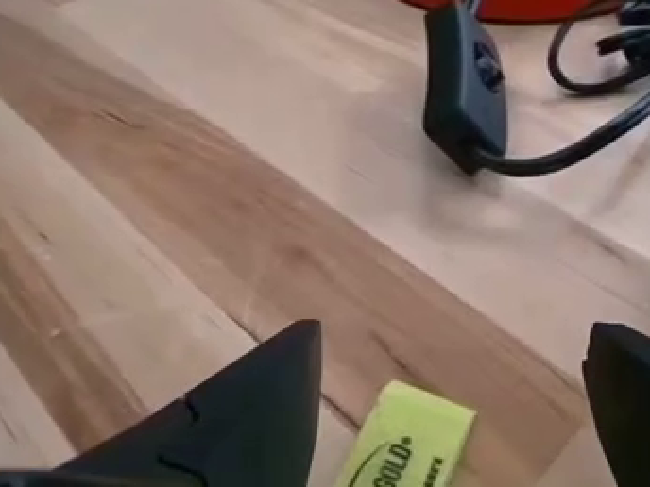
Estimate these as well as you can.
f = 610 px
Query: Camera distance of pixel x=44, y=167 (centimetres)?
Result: 21.0 centimeters
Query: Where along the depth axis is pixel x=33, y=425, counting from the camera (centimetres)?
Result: 14.6 centimeters
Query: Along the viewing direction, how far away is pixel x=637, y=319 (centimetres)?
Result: 14.3 centimeters
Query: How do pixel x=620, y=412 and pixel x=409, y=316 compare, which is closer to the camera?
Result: Pixel x=620, y=412
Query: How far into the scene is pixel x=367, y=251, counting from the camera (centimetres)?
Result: 16.9 centimeters
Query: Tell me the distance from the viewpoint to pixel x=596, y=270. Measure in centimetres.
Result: 15.5 centimeters
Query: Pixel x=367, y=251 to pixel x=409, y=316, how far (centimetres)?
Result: 2.4 centimeters
